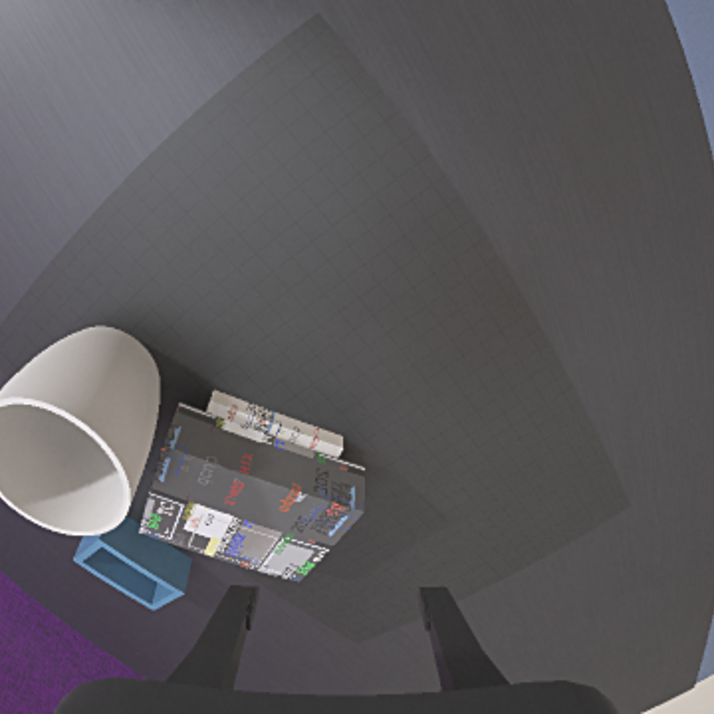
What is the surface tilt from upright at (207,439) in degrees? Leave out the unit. 9
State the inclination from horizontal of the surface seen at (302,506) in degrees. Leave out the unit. 9
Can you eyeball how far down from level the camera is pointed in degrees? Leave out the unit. 61
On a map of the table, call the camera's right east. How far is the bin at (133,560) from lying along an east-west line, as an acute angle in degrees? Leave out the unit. 50
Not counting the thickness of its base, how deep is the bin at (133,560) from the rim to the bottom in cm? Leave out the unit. 2.9
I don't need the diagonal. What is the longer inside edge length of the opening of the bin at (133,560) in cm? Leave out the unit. 6.7
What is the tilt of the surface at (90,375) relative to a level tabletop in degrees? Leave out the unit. 88
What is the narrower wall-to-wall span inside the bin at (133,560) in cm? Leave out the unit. 3.2
